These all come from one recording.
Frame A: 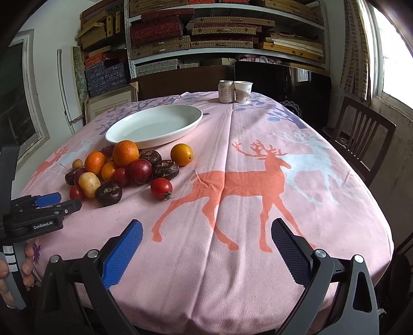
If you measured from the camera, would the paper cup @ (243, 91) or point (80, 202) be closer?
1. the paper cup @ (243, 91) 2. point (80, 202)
2
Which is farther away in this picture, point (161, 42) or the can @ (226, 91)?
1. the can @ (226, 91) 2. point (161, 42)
2
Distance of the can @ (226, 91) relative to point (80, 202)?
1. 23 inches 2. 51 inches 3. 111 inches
1
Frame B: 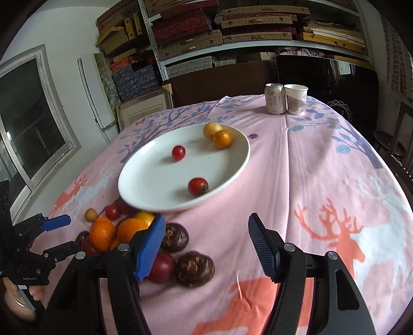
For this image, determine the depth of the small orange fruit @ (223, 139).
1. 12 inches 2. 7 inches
1
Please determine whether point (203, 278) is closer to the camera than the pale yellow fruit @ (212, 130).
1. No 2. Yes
2
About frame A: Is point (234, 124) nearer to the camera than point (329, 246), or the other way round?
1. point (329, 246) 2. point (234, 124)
1
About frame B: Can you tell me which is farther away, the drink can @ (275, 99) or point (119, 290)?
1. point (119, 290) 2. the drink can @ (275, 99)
2
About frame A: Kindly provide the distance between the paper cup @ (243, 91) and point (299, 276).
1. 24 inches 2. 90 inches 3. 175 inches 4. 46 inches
1
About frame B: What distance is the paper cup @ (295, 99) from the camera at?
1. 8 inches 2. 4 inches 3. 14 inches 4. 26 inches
3
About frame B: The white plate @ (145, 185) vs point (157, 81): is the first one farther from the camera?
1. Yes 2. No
2
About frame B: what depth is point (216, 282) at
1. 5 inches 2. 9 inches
1
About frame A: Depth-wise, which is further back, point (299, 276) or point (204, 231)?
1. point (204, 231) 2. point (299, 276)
1
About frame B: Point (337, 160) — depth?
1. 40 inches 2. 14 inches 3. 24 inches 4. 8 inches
4
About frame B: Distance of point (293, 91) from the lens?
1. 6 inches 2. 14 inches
2
